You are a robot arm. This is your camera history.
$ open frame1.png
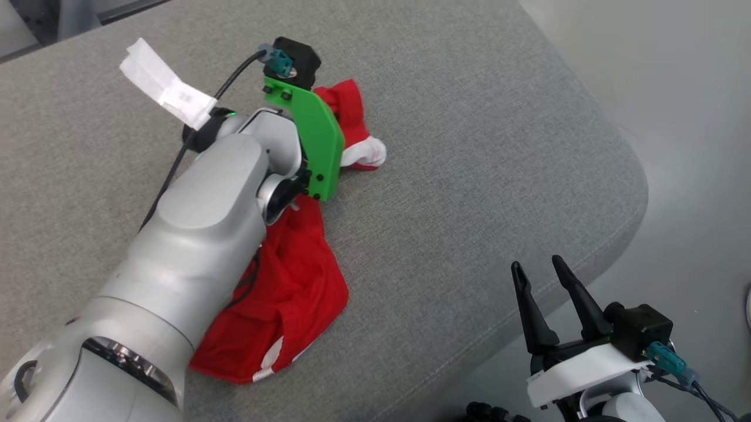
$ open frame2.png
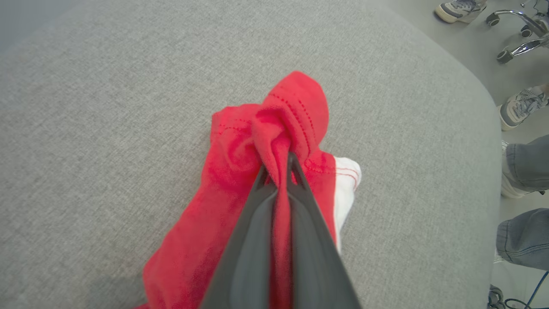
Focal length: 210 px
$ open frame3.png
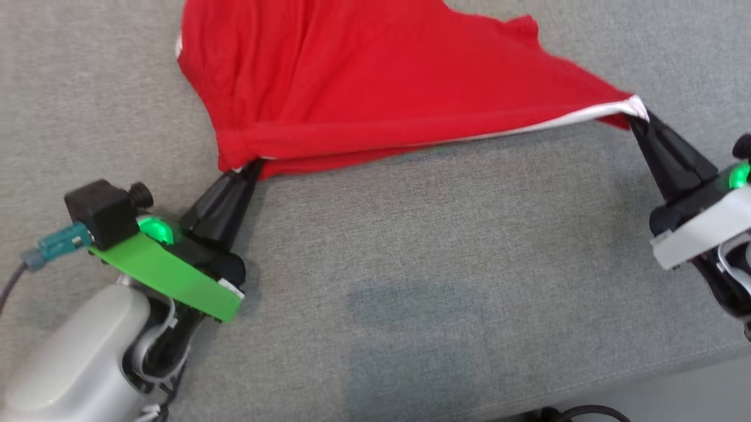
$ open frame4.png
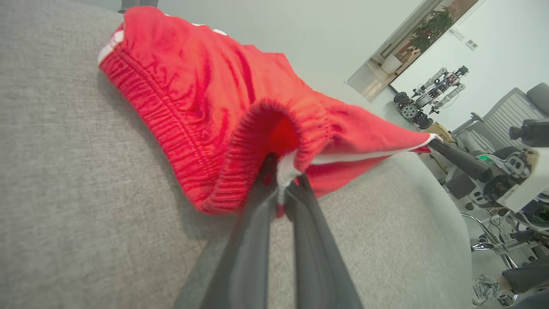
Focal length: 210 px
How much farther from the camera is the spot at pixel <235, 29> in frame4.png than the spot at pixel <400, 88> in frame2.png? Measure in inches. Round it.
15 in

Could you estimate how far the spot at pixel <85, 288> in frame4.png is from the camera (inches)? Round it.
3 in

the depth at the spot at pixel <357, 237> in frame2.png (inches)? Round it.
6 in

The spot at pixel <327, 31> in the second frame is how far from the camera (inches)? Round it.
9 in

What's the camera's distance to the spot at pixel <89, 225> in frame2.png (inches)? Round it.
5 in

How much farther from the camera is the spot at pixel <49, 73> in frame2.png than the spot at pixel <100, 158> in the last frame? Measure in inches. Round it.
2 in

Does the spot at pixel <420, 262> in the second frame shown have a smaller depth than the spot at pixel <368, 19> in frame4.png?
yes

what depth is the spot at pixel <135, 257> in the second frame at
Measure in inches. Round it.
4 in

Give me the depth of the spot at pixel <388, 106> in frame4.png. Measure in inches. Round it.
116 in

